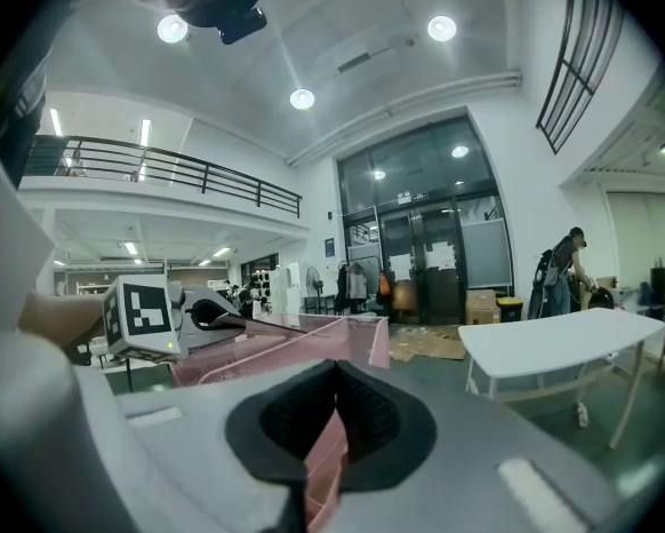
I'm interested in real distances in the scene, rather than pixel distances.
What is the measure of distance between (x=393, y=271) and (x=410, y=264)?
395 millimetres

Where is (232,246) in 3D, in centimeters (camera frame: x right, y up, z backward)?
(-299.5, 61.8, -476.3)

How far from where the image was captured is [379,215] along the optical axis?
375.4cm

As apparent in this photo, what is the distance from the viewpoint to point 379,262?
3577mm

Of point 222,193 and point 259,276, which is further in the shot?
point 259,276

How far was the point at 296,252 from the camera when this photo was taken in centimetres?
494.1

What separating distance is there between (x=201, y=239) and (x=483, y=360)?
514.5 centimetres

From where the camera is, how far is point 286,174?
15.045 ft

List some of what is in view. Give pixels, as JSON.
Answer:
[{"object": "organizer", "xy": [296, 348]}]

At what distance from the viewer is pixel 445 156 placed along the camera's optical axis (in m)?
2.941

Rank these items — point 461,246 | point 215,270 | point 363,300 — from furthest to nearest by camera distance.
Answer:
point 215,270 → point 363,300 → point 461,246

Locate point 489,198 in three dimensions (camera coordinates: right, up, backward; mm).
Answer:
(3000, 1349, -2487)

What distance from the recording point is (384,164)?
147.48 inches

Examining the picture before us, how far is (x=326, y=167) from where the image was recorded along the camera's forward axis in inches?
172.28

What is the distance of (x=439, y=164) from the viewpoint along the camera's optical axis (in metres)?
3.021

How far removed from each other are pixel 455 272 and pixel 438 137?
3022mm

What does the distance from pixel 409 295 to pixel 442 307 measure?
70.7 centimetres
